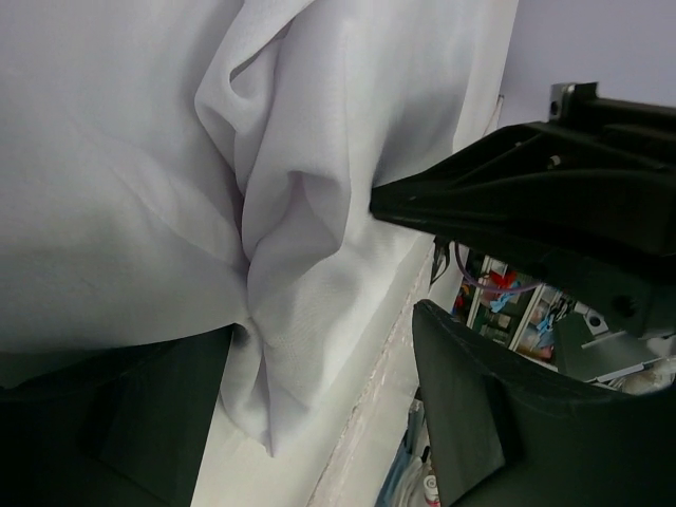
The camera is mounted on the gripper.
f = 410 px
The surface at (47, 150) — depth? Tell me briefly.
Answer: The estimated depth of the surface at (47, 150) from the camera is 0.080 m.
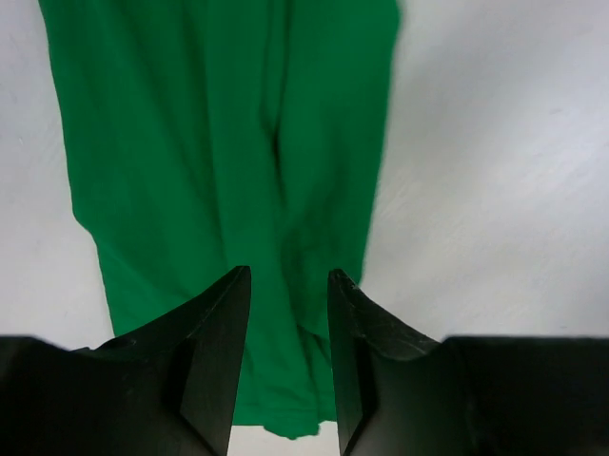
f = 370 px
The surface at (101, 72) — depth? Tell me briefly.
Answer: The estimated depth of the surface at (101, 72) from the camera is 0.177 m.
